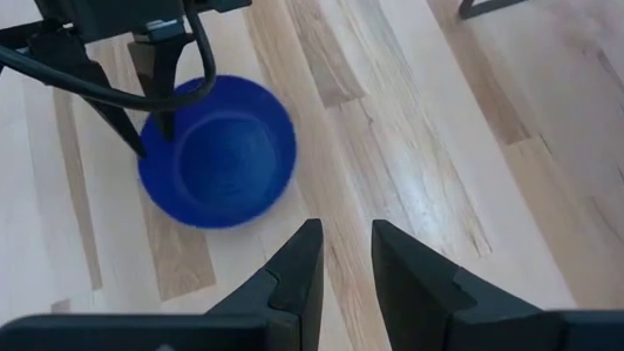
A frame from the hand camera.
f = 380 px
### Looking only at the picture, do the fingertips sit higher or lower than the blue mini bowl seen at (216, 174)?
lower

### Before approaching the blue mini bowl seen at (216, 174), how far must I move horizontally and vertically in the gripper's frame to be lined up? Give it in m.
0.092 left / 0.066 down

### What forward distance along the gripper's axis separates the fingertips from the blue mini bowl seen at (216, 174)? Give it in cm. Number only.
20.9

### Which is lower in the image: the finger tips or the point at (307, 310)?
the point at (307, 310)

